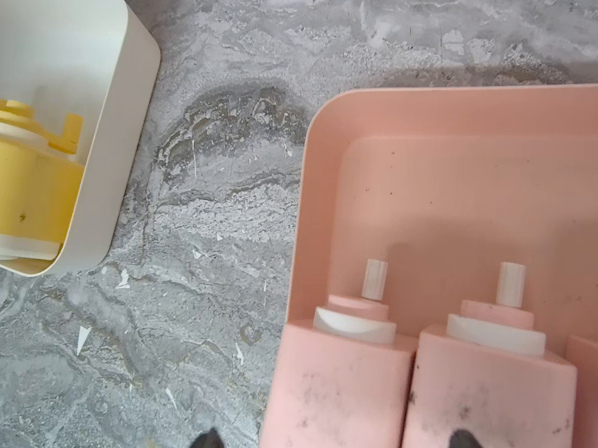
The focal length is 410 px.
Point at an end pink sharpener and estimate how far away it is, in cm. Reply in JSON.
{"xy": [333, 420], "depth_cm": 14.9}
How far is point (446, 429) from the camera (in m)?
0.14
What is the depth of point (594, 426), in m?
0.14
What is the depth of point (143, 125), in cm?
30.3
